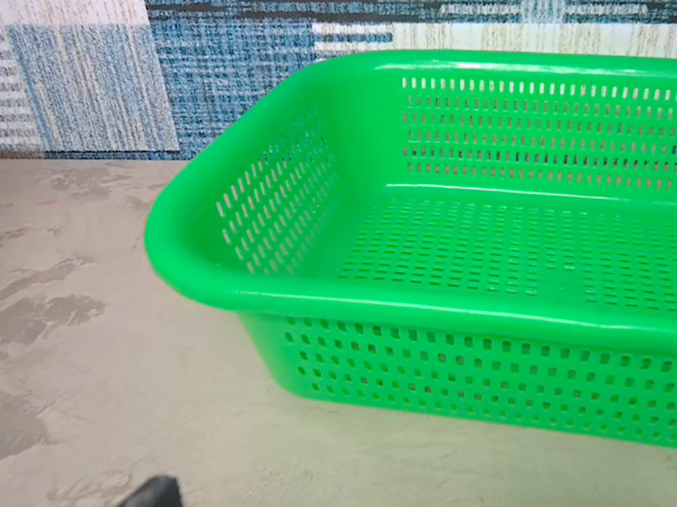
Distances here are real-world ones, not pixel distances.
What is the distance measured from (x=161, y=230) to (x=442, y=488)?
0.155m

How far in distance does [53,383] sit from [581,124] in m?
0.352

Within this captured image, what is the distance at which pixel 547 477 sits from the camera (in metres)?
0.233

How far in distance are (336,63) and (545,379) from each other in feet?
0.878

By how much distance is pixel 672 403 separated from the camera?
198 mm

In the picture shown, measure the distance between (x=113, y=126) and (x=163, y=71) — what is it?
3.03 inches

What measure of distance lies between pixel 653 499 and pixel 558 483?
1.57 inches

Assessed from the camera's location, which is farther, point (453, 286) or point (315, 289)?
point (453, 286)

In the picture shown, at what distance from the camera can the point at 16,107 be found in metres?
0.569

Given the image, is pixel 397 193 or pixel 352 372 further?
pixel 397 193

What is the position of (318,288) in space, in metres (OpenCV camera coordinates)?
(-0.005, 0.011, 0.197)

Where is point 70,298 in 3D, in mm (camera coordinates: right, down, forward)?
(-159, 24, 380)

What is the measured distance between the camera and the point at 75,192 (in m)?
0.490

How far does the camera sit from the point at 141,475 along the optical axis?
10.67 inches

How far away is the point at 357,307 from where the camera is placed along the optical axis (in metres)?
0.190

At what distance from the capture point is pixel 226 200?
0.921ft

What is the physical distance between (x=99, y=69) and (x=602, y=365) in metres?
0.500

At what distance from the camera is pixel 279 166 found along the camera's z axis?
328 mm

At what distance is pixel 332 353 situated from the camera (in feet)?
0.778

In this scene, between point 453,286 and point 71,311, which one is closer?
point 453,286

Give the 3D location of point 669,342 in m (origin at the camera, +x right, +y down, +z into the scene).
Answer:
(0.104, 0.027, 0.156)

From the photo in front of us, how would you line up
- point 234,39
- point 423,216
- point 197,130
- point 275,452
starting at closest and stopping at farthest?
point 275,452 < point 423,216 < point 234,39 < point 197,130

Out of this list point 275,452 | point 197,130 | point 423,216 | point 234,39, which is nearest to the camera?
point 275,452
